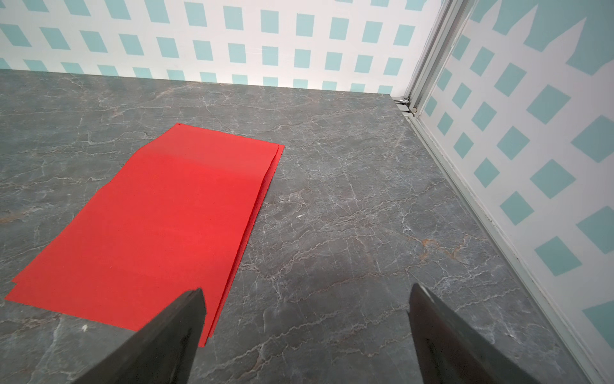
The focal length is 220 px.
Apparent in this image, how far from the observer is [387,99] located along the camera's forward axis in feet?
1.409

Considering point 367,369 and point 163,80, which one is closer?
point 367,369

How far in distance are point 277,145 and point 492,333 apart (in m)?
0.277

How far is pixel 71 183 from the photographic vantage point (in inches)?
8.92

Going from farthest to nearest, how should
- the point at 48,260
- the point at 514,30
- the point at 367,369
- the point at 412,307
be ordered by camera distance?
the point at 514,30 > the point at 48,260 > the point at 367,369 > the point at 412,307

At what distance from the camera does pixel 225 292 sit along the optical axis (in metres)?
0.171

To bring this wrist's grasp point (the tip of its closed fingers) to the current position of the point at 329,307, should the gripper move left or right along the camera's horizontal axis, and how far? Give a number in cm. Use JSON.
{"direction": "right", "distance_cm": 2.1}

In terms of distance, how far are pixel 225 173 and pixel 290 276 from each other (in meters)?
0.137

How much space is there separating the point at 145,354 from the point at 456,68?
1.594 feet

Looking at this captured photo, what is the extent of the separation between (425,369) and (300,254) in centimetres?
12.6

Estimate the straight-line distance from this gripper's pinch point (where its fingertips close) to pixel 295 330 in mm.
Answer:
80

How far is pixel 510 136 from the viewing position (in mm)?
275

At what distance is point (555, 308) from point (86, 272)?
0.431 meters

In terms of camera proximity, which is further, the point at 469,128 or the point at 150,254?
the point at 469,128

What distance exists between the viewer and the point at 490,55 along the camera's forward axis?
302 millimetres

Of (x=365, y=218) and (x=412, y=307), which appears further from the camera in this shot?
(x=365, y=218)

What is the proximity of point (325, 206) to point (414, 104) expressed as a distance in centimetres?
35.1

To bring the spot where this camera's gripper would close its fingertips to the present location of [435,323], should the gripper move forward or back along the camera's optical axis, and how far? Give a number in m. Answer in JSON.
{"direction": "back", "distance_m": 0.019}

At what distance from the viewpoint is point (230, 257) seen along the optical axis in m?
0.189

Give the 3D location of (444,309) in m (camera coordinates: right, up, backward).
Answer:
(0.049, -0.040, -0.074)

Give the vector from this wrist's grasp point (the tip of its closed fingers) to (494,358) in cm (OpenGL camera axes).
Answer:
(4.7, 1.1, 4.2)

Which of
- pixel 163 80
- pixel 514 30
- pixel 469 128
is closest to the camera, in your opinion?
pixel 514 30

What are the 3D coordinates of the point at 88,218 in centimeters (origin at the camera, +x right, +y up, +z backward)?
(-20.1, -2.8, -20.1)

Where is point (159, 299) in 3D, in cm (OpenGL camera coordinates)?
(-10.8, -8.0, -16.3)

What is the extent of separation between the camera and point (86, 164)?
0.245 m

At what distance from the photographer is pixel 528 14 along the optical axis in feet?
0.837

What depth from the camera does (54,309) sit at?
0.153 m
